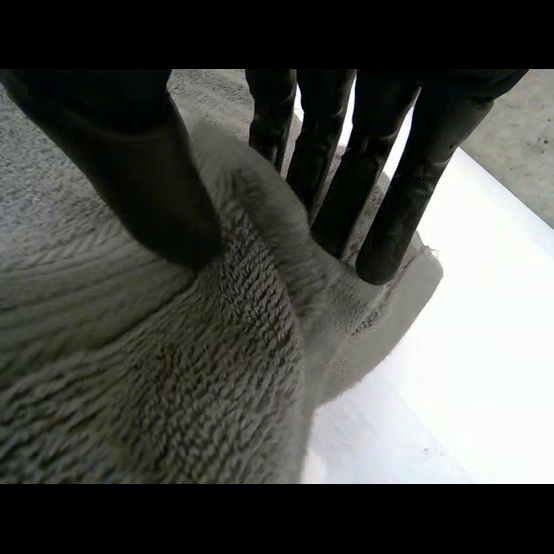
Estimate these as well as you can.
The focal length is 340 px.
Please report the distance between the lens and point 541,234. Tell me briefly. 480 mm.
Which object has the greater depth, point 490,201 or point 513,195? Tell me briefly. It would be point 513,195.
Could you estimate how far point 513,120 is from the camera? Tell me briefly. 524 mm from the camera.
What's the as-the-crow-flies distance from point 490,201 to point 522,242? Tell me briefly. About 77 mm.
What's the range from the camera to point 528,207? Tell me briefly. The camera is 543 mm from point 528,207.
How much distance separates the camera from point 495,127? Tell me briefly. I'd say 542 mm.
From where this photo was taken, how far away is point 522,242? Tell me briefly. 432 mm from the camera.
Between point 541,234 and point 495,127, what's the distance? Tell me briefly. Somewhere around 190 mm.
